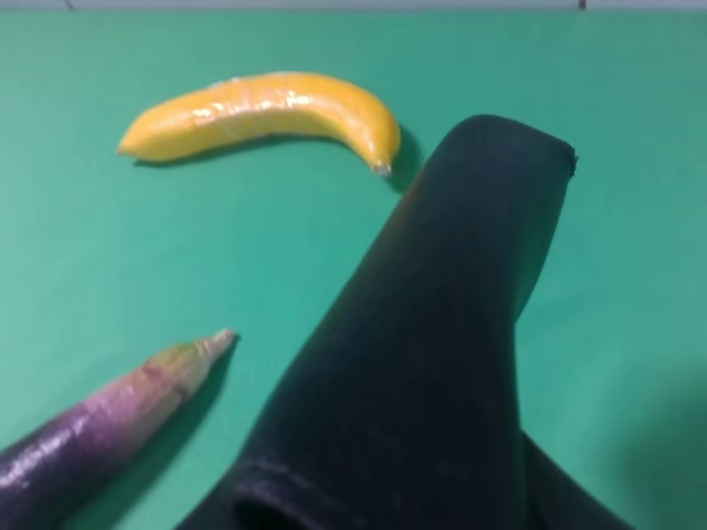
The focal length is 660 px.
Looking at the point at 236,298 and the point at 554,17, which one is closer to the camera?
the point at 236,298

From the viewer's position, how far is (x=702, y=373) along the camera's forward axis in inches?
11.67

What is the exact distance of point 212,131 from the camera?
0.41 meters

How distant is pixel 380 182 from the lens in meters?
0.39

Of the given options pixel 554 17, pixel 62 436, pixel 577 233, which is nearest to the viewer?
pixel 62 436

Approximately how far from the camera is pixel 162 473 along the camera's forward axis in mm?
321

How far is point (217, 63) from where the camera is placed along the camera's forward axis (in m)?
0.48

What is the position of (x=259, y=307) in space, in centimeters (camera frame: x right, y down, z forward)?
(-5.0, 2.1, 36.2)

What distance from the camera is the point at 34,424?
350 mm

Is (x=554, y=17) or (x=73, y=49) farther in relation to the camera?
(x=73, y=49)

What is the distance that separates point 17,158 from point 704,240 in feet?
1.41

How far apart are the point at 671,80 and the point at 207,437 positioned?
32.6 cm

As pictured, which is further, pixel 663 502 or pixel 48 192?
pixel 48 192

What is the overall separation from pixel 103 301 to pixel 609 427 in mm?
275

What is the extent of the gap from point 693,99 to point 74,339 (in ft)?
1.22

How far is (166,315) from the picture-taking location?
0.37 meters

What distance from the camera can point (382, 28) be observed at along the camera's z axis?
464mm

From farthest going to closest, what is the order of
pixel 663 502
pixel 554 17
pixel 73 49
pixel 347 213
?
pixel 73 49, pixel 554 17, pixel 347 213, pixel 663 502

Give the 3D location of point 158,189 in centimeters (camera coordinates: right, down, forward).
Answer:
(-12.2, -5.1, 42.4)

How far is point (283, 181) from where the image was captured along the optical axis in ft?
1.33

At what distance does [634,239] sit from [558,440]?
4.47 inches

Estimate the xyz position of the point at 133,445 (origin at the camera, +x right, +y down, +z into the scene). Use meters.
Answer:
(-0.102, 0.083, 0.315)

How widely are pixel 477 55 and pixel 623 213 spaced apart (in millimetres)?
149
